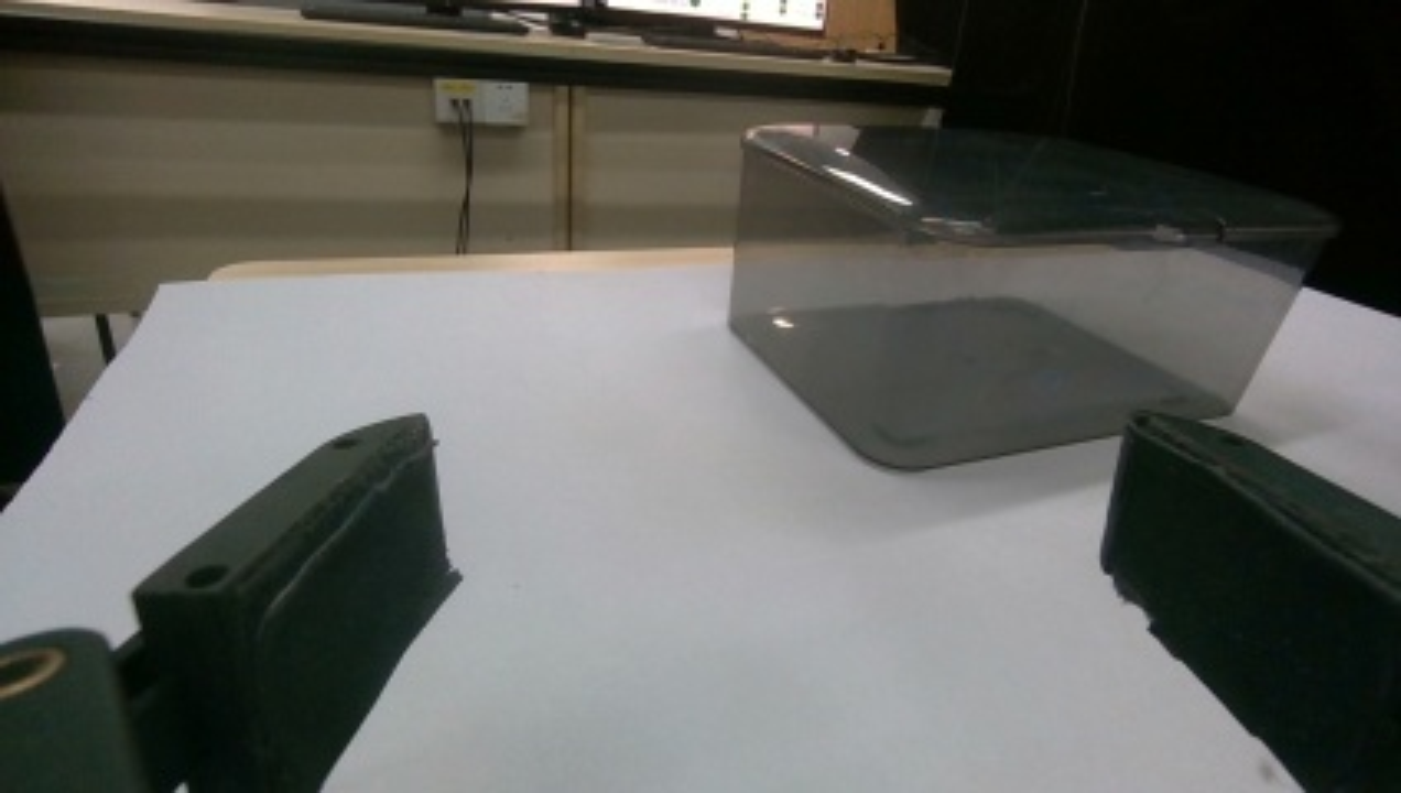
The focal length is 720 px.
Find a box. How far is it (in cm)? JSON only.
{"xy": [1009, 299], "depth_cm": 25.6}
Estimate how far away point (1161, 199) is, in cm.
28.9
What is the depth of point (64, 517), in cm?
22.4
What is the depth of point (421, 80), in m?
1.296
